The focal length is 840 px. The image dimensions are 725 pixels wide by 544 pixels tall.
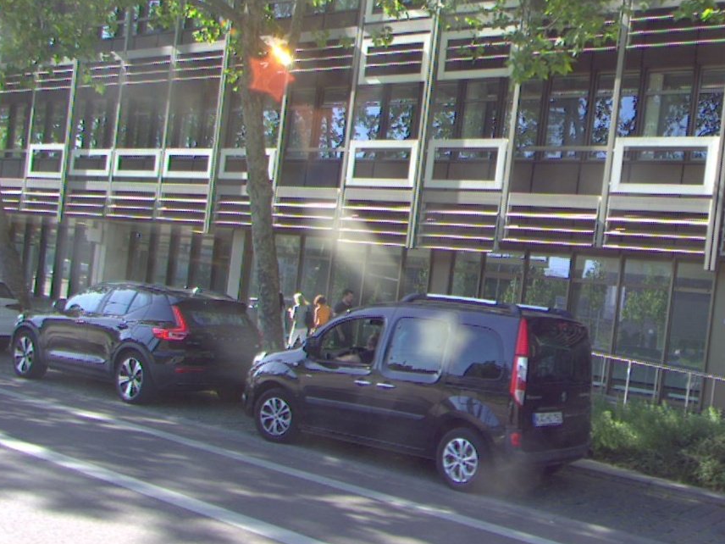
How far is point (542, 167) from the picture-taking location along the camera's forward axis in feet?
63.5

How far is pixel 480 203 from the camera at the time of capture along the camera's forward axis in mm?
19148

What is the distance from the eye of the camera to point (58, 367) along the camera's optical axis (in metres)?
13.3

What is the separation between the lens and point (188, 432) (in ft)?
34.4

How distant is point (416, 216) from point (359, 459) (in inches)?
449

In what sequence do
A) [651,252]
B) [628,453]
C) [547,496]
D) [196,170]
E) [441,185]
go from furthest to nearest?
[196,170] → [441,185] → [651,252] → [628,453] → [547,496]

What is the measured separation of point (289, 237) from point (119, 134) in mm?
7067

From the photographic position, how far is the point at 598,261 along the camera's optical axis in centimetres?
1899

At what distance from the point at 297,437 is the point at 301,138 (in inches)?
736

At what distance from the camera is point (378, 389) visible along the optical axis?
8.89 meters

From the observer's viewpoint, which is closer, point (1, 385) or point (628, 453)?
point (628, 453)

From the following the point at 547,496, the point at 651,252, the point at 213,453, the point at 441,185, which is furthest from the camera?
the point at 441,185

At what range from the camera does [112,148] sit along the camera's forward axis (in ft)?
104

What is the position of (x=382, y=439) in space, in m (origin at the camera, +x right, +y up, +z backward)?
(0.22, -1.69, -8.84)

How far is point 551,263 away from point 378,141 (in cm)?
528

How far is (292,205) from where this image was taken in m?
23.4

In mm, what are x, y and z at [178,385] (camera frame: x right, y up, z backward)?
(-2397, -1477, -11874)

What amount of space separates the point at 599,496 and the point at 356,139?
1702 cm

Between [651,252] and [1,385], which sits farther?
[651,252]

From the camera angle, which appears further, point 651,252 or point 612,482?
point 651,252

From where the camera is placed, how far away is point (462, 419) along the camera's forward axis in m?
8.07

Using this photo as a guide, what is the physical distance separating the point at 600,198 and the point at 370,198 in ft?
20.0

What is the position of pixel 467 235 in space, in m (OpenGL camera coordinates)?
(2.55, 0.88, -20.36)
